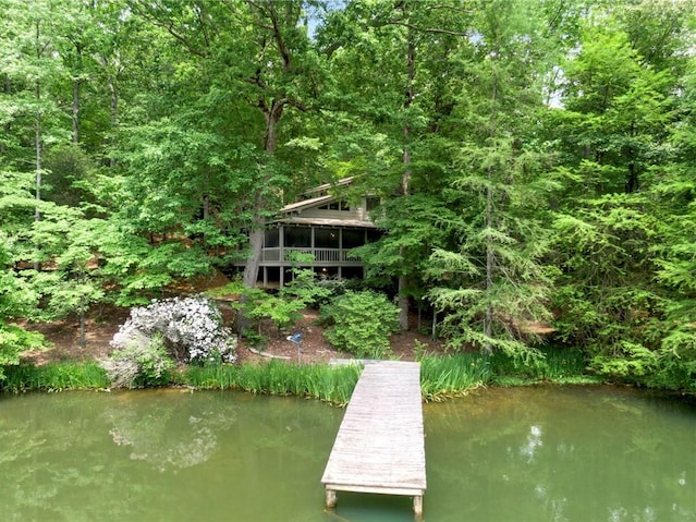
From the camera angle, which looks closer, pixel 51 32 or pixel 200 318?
pixel 200 318

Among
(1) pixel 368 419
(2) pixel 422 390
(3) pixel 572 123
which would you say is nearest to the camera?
(1) pixel 368 419

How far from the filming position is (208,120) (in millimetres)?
11863

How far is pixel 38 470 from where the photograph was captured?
22.9 feet

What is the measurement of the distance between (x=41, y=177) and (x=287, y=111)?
8.35 m

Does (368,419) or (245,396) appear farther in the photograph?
(245,396)

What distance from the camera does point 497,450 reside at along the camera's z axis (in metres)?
7.88

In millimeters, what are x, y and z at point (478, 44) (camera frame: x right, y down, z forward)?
(4027, -6676, 13247)

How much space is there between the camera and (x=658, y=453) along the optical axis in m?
7.83

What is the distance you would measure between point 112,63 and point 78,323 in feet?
44.4

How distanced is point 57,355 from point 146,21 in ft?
33.8

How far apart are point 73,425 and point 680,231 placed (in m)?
13.9

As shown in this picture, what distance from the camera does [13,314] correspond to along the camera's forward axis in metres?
10.5

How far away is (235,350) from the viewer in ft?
40.1

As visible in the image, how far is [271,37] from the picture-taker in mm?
12521

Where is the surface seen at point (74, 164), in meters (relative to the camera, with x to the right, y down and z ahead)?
(-9.22, -3.27, 14.50)

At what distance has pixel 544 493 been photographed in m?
6.39

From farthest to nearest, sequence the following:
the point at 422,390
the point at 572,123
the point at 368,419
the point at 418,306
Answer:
1. the point at 418,306
2. the point at 572,123
3. the point at 422,390
4. the point at 368,419

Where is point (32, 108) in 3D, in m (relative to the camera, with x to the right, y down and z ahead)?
(-9.21, -4.44, 12.52)

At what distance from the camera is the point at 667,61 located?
48.3 ft

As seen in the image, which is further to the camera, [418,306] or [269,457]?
[418,306]

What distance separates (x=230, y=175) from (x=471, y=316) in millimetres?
7584

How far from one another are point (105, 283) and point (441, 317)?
11775mm
